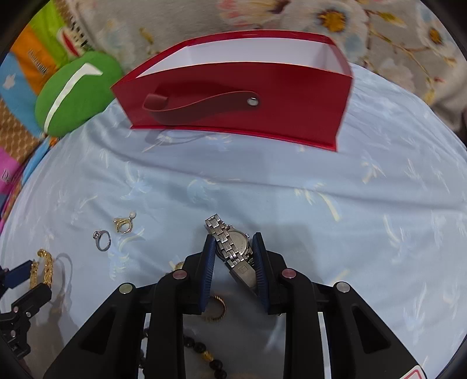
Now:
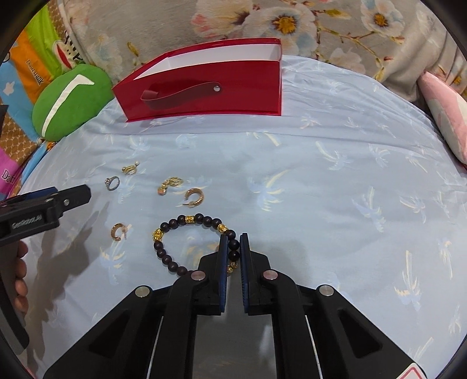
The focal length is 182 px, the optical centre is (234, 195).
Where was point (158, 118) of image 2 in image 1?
[169, 130]
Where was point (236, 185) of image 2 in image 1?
hidden
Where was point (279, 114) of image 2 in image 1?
[334, 149]
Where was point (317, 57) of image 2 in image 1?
[365, 65]
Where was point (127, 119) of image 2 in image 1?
[132, 126]
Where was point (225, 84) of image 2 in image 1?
[264, 97]
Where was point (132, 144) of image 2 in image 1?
[128, 178]
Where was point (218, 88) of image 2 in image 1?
[255, 101]
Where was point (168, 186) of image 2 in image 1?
hidden
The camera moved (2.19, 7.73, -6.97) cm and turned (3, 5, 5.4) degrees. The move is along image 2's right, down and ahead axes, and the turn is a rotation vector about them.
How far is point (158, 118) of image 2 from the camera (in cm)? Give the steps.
Same point in image 1: (169, 130)
Lens distortion: too large to triangulate
Estimated depth ≈ 30.4 cm
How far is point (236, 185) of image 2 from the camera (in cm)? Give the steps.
Same point in image 1: hidden, so can't triangulate
Estimated depth ≈ 17.2 cm
